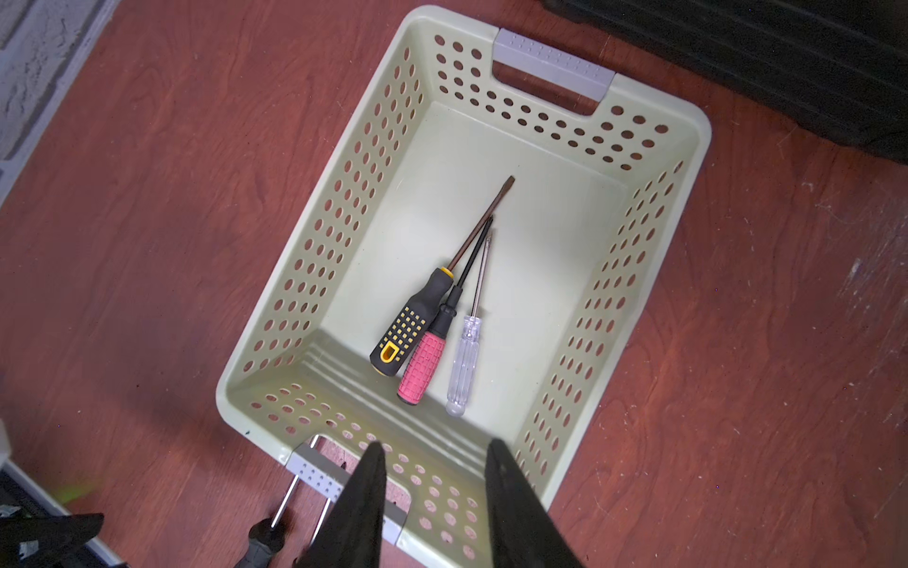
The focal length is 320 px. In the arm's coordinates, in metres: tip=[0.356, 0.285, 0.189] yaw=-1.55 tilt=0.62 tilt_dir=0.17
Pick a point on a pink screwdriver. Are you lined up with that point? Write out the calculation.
Pink screwdriver: at (425, 364)
Spot straight below the gripper: (464, 379)
Offset right in the image ≈ -0.031 m
Offset up in the image ≈ 0.011 m
Image right, in the arm's axes = (cos(yaw), sin(yaw)) = (cos(-1.55), sin(-1.55)) = (0.021, -1.000)
Image up, in the arm's axes = (-sin(yaw), cos(yaw)) = (1.000, 0.021)
Move = offset right · image right + offset up · image up = -0.031 · (0.021, -1.000) + 0.011 · (1.000, 0.021) = (0.010, 0.031) m
Goal = tip + move = (0.356, 0.285) + (0.010, 0.031) = (0.366, 0.316) m
Distance to move = √(0.010² + 0.031²) = 0.033 m
Lined up (within 0.02 m)? 0.033 ≥ 0.02, so no
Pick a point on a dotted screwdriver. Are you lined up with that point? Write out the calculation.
Dotted screwdriver: at (408, 329)
Spot straight below the gripper: (464, 379)
Offset right in the image ≈ -0.044 m
Offset up in the image ≈ 0.036 m
Image right, in the arm's axes = (cos(yaw), sin(yaw)) = (cos(-1.55), sin(-1.55)) = (0.021, -1.000)
Image up, in the arm's axes = (-sin(yaw), cos(yaw)) = (1.000, 0.021)
Move = offset right · image right + offset up · image up = -0.044 · (0.021, -1.000) + 0.036 · (1.000, 0.021) = (0.035, 0.045) m
Goal = tip + move = (0.356, 0.285) + (0.035, 0.045) = (0.391, 0.330) m
Distance to move = √(0.035² + 0.045²) = 0.057 m
Lined up (within 0.02 m)? 0.057 ≥ 0.02, so no
